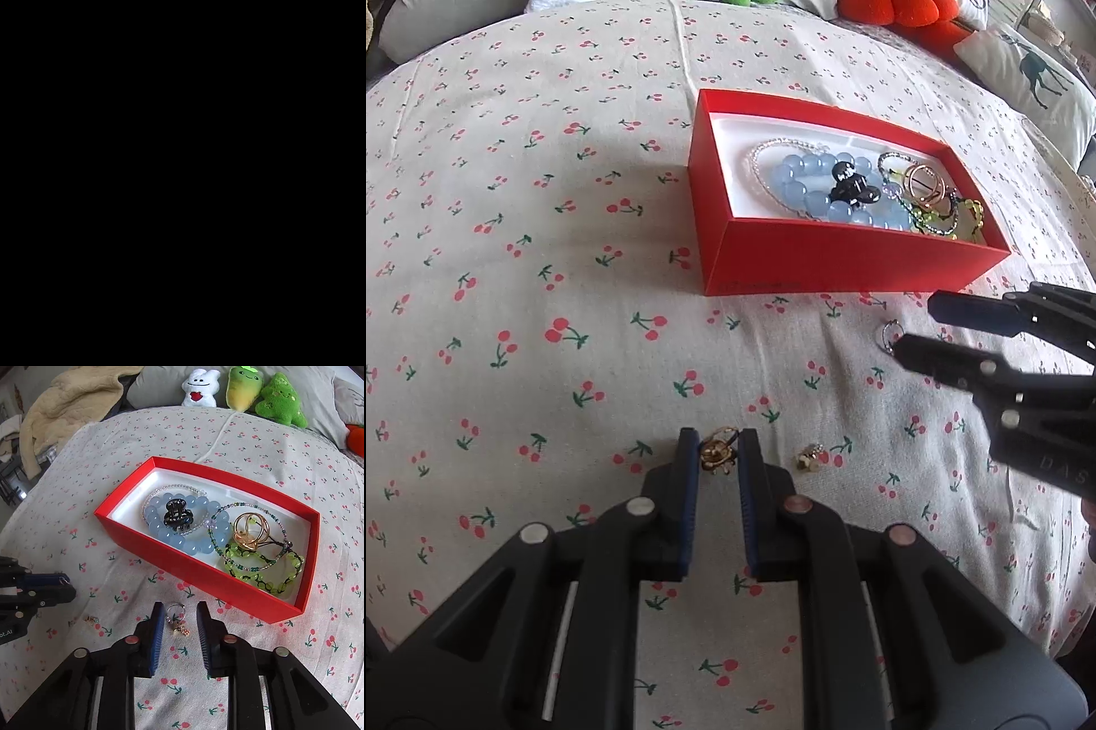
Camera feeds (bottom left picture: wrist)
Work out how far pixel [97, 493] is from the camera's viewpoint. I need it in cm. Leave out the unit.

23.5

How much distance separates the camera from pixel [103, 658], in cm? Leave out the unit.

6.2

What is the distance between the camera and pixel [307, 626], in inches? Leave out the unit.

4.5

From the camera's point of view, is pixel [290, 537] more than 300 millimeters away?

No.

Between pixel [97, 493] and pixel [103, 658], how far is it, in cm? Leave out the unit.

24.0

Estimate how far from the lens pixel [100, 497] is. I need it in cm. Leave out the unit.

22.6

